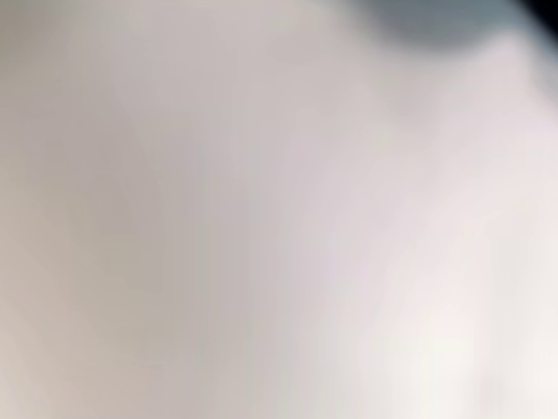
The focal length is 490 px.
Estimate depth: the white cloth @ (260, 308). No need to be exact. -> The white cloth @ (260, 308) sits about 5 inches away.
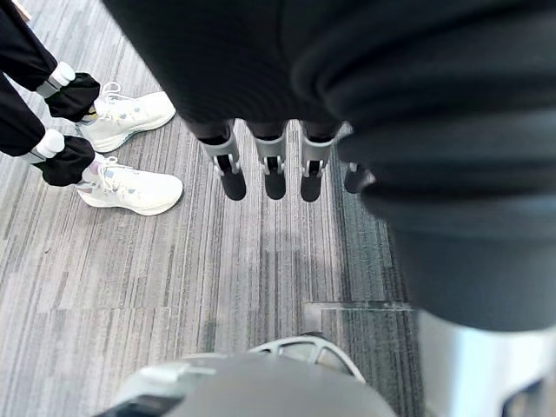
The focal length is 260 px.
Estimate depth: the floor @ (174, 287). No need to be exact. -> The floor @ (174, 287) sits about 23 inches away.
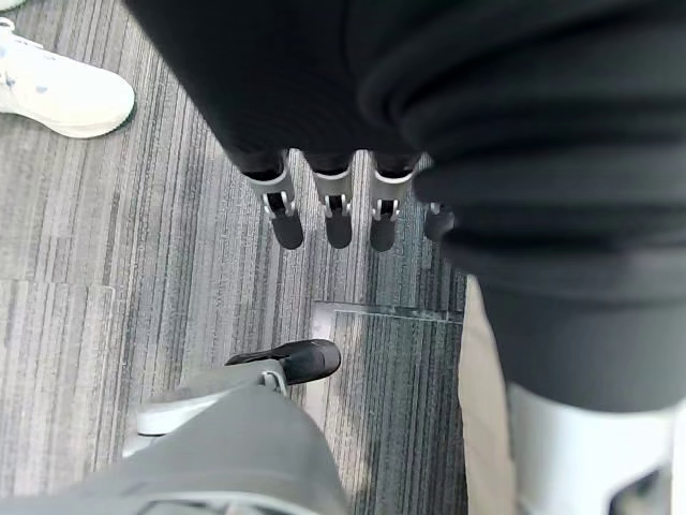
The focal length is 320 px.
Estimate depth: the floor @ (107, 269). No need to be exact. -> The floor @ (107, 269) sits about 20 inches away.
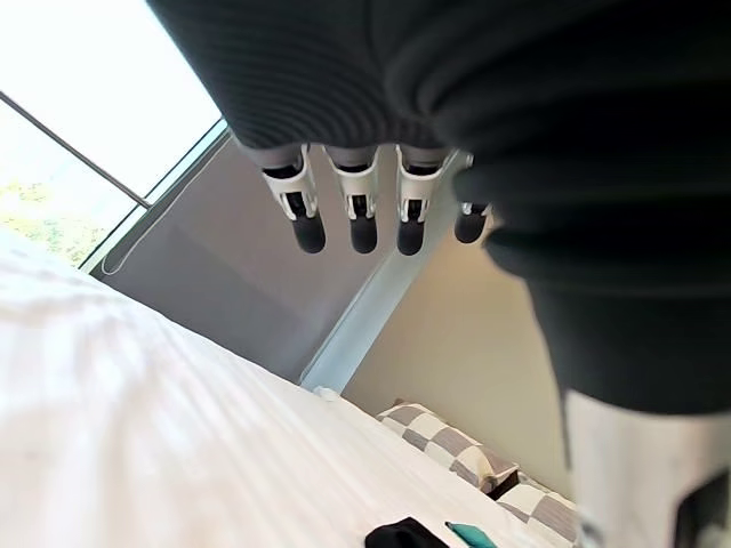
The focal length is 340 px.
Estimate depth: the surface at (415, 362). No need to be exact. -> The surface at (415, 362) sits about 51 inches away.
